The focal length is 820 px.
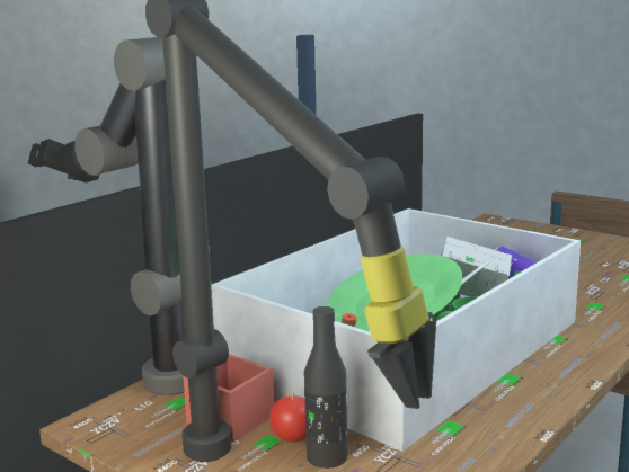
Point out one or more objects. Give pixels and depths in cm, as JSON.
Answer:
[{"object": "box", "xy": [475, 260], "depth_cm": 154.6}, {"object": "bottle", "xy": [325, 395], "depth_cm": 114.0}]

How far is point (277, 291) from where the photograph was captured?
60.50 inches

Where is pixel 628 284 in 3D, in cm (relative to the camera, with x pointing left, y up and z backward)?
(-69.7, -10.7, -183.3)

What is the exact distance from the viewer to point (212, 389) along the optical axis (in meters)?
1.181

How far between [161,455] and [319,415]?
0.253 m

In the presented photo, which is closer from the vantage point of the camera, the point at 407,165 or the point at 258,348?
the point at 258,348

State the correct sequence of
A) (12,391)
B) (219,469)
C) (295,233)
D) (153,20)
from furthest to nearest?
(295,233), (12,391), (219,469), (153,20)

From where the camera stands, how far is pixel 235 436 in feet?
4.090

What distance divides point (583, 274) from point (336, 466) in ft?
3.160

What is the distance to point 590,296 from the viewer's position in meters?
1.769

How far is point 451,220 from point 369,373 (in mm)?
634

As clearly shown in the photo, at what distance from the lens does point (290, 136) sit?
89.5 centimetres

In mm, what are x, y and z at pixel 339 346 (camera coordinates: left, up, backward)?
(-38, -167, -1244)

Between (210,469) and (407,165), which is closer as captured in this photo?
(210,469)

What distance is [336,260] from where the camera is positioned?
1.659m

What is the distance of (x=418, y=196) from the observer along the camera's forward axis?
2.523m

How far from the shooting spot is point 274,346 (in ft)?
4.404

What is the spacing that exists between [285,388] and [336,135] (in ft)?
1.959
